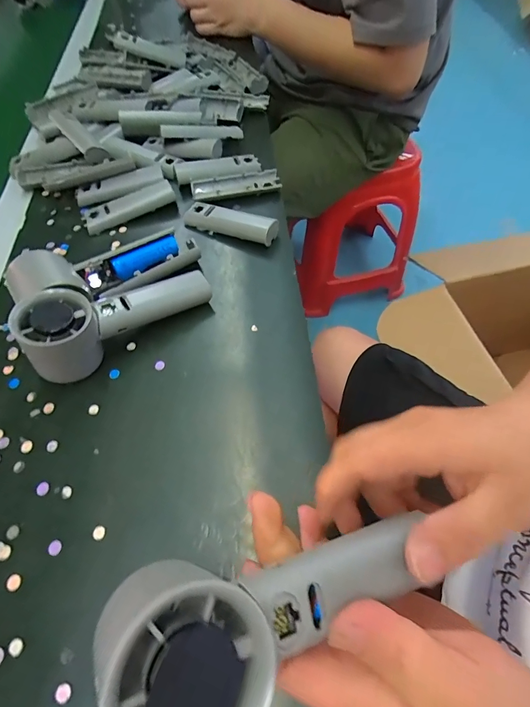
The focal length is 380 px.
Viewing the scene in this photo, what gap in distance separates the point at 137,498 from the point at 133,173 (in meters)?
0.38

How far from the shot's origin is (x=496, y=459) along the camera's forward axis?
0.611 feet

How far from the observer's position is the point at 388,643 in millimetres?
147

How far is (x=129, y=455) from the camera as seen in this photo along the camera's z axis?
29.0cm

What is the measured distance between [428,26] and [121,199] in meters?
0.57

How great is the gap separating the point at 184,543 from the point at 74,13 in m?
1.22

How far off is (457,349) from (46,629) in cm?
91.8

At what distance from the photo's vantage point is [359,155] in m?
0.85

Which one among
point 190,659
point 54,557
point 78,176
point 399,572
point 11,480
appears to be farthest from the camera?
point 78,176

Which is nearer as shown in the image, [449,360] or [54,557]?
[54,557]

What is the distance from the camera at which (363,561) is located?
0.571 ft

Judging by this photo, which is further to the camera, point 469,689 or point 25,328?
point 25,328

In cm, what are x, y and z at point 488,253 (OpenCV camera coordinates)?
(54.7, -24.4, 92.8)

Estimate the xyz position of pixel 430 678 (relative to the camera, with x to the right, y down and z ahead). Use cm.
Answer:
(6.3, 12.3, 14.4)

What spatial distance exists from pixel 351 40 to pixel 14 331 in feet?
2.25

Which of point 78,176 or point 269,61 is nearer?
point 78,176

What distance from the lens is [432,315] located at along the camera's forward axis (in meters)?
0.87

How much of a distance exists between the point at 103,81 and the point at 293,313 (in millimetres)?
498

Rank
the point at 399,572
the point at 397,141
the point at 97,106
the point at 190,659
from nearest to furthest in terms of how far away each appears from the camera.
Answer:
the point at 190,659, the point at 399,572, the point at 97,106, the point at 397,141

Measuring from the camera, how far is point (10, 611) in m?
0.24

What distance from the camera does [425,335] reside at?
89.7 centimetres

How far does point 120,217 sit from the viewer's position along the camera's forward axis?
42.5 cm

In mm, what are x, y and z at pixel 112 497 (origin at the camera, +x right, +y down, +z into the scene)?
(-110, 103, 273)
